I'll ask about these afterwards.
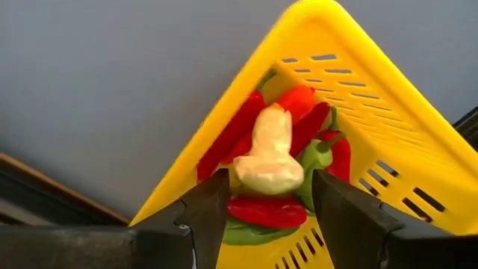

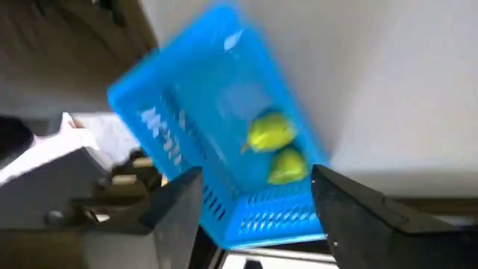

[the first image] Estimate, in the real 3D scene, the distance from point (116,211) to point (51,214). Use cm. I get 3.6 centimeters.
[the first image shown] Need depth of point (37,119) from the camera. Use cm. 12.9 centimeters or so.
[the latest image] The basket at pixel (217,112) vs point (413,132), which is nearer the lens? Point (413,132) is closest.
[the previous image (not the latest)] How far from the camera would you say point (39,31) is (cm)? It's roughly 10.9 centimeters from the lens.
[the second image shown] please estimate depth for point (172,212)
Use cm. Close to 6.4 centimeters.
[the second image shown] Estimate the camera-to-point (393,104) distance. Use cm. Point (393,104) sits about 16.3 centimeters away.
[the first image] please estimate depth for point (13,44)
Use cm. Looks like 11.1 centimeters.
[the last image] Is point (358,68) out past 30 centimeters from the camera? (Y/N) N
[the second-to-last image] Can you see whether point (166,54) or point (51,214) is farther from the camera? Point (51,214) is further.
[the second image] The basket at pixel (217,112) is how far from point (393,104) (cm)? About 13.6 centimeters, straight-line.
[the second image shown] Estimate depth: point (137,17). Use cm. Looks like 19.9 centimeters.
